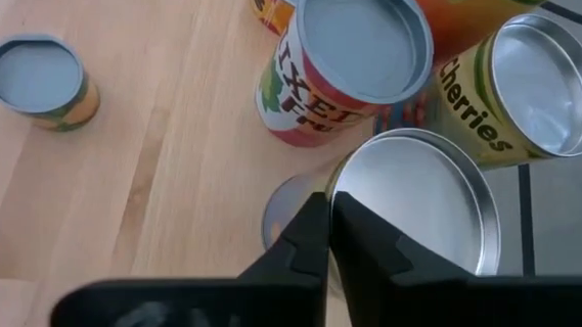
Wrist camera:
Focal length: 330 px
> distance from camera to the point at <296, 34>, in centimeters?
About 13.0 cm.
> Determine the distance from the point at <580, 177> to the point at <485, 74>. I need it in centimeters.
About 227.5 cm.
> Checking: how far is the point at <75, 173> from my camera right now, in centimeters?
About 29.8 cm.
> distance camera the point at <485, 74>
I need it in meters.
About 0.140 m.
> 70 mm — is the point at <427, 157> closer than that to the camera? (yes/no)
No.
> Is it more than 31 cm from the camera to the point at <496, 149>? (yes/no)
No.
